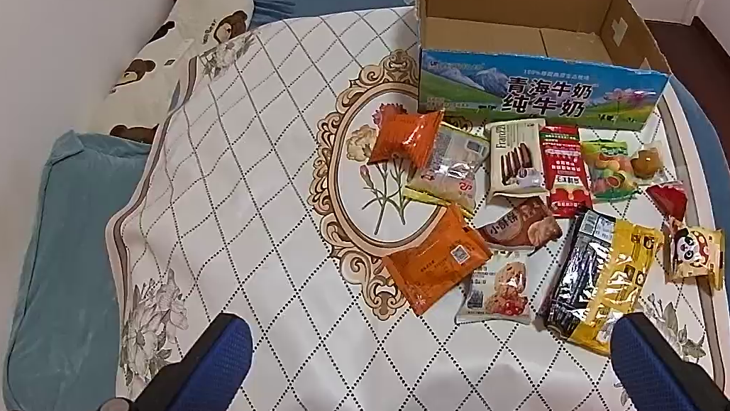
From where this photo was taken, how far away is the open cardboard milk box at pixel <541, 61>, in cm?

37.9 cm

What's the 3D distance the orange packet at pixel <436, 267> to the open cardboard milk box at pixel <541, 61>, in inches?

8.1 in

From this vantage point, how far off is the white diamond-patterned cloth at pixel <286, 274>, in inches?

14.0 in

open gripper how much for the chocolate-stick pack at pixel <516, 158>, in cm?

5.1 cm

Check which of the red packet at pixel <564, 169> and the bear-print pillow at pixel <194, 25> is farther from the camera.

the bear-print pillow

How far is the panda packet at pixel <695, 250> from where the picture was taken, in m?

0.364 m

